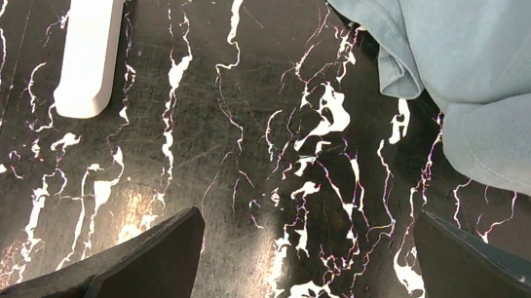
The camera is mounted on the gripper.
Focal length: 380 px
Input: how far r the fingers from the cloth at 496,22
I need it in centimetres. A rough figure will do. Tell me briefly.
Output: The distance from the fingertips to the cloth at 496,22 is 18 cm.
